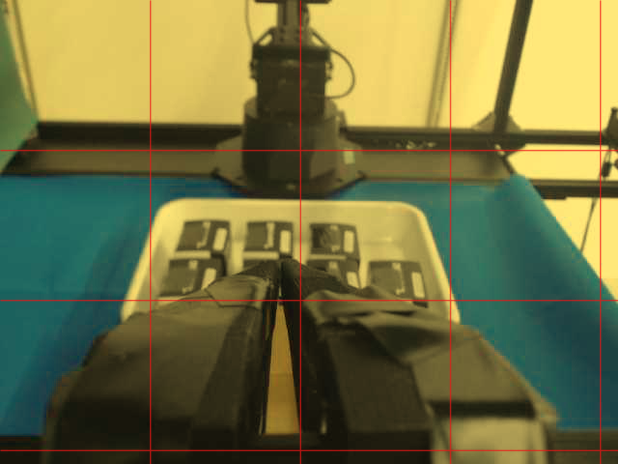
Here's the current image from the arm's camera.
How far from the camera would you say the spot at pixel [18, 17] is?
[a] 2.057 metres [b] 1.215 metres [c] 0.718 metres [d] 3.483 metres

b

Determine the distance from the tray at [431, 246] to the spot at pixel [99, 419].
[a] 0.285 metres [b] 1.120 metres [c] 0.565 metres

c

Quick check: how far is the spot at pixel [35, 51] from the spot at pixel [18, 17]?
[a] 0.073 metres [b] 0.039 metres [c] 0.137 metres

a

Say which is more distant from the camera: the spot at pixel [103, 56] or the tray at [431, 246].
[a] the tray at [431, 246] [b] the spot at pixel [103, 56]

b

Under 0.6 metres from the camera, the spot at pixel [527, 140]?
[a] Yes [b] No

b

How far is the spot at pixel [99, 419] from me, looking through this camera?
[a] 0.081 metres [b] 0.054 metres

b

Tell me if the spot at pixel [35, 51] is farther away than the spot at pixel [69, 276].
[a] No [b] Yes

b

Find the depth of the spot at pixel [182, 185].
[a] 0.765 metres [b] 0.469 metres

a

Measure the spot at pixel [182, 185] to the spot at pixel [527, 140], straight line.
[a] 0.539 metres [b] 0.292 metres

a

